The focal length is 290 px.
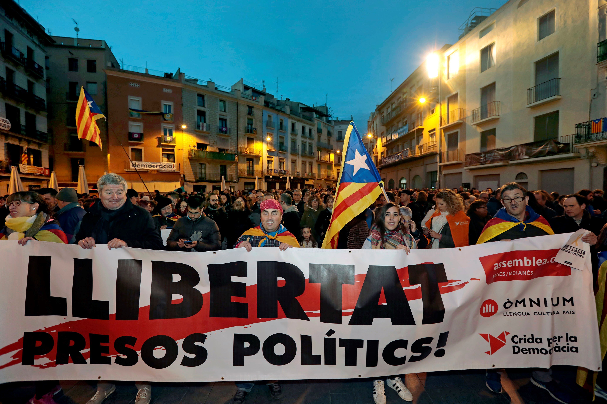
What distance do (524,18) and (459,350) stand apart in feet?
68.8

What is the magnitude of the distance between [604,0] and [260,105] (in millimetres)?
30105

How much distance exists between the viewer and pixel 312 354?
2449mm

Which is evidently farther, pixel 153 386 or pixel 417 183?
pixel 417 183

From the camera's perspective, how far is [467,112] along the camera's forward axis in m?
20.4

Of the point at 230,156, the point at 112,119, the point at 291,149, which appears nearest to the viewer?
the point at 112,119

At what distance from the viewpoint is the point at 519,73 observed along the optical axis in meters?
16.4

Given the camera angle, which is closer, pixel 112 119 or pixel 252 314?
pixel 252 314

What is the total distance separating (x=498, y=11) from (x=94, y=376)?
24759mm

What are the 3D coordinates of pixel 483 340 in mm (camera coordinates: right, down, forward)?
(1592, 1230, 2525)

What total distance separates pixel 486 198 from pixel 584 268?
509 centimetres

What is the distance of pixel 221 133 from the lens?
3195cm

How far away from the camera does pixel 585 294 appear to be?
251 centimetres

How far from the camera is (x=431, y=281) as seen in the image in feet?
8.30

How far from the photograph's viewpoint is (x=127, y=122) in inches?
1054

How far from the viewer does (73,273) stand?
8.20 feet

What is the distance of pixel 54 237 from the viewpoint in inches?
104

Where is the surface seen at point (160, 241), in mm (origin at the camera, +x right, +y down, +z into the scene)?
(-1420, 392, 2826)

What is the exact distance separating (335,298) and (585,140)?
16.3m

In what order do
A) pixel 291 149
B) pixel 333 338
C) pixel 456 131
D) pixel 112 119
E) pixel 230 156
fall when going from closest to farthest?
1. pixel 333 338
2. pixel 456 131
3. pixel 112 119
4. pixel 230 156
5. pixel 291 149

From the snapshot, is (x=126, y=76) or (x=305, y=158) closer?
(x=126, y=76)

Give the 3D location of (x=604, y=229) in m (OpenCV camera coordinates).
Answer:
(2.64, 0.24, 2.50)

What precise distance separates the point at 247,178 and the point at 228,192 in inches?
945
